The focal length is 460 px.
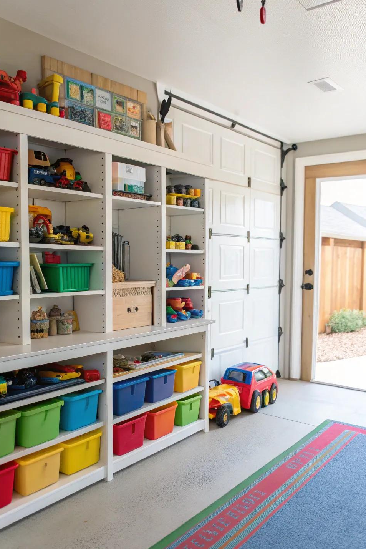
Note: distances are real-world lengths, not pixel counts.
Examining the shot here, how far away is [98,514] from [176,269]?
1675 mm

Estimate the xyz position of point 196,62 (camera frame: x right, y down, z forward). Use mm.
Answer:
(86, -1399, 3007)

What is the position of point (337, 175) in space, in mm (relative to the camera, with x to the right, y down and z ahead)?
(1616, -1031, 4773)

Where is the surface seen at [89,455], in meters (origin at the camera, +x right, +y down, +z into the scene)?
(-0.53, 1.02, 2.56)

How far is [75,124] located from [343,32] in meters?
1.60

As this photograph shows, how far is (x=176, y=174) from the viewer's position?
3.41m

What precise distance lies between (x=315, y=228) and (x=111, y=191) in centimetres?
290

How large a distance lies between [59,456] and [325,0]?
2.52 metres

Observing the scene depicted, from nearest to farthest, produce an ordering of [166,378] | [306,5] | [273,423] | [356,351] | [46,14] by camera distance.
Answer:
1. [306,5]
2. [46,14]
3. [166,378]
4. [273,423]
5. [356,351]

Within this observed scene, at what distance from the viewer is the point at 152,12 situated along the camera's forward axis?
240 cm

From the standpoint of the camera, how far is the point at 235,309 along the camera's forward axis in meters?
4.38

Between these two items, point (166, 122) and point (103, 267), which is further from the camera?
point (166, 122)

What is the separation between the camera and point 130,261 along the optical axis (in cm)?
323

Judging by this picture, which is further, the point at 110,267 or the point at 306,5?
the point at 110,267

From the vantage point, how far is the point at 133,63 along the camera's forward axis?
3.05 meters

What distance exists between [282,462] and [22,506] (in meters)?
1.57

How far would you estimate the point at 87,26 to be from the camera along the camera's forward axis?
8.38 ft

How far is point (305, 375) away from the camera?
504 centimetres

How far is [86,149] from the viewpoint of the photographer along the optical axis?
8.77 ft

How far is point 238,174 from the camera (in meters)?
4.31

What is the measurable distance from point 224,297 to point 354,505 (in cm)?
213

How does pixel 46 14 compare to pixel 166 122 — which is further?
pixel 166 122

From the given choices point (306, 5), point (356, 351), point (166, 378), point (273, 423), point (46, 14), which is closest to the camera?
point (306, 5)
